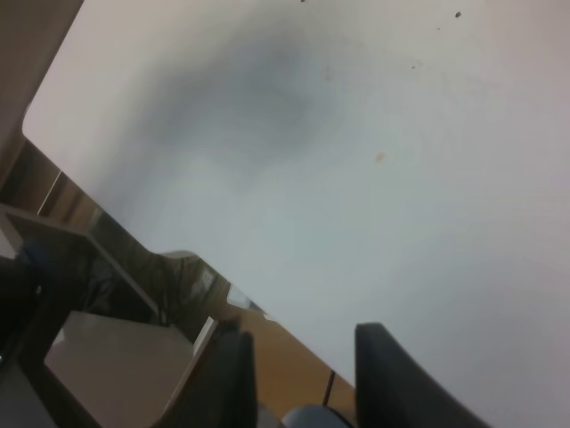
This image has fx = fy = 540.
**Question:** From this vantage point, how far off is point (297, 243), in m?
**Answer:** 0.378m

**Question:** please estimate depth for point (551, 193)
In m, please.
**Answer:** 0.287m

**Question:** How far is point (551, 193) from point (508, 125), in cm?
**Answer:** 4.9cm

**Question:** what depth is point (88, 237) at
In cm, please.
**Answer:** 163.5cm

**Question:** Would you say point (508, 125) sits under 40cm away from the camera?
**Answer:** yes

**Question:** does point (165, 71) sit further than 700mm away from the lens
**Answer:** no

